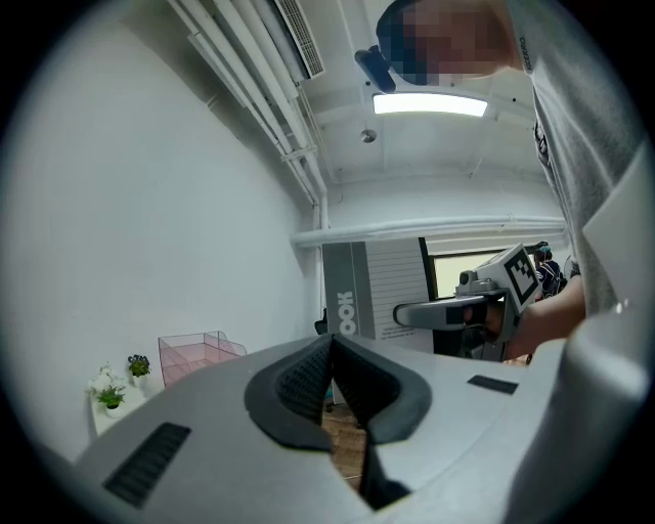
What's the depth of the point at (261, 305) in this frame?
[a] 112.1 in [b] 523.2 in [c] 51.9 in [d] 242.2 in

[c] 51.9 in

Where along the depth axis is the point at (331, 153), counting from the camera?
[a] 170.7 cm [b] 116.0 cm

[a] 170.7 cm

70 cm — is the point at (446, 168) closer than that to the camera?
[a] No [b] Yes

[a] No

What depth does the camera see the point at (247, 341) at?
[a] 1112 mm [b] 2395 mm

[a] 1112 mm

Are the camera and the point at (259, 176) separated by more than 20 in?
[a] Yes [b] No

[a] Yes

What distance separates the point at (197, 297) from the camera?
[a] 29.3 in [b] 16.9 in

[a] 29.3 in

